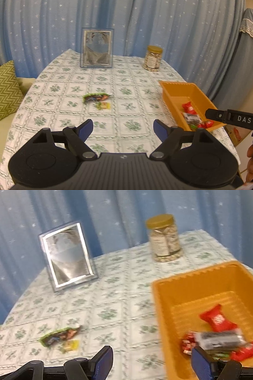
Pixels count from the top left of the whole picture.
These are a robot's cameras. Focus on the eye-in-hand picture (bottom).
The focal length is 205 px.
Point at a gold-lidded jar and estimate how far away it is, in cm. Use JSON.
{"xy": [164, 238], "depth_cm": 62.3}
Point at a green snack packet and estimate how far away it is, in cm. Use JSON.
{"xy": [58, 337], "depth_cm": 45.6}
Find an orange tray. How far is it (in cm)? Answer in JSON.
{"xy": [248, 282], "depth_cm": 39.3}
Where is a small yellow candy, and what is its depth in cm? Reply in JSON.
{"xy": [70, 344], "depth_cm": 44.8}
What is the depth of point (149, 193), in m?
0.83
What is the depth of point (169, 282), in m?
0.45
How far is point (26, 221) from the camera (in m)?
0.78
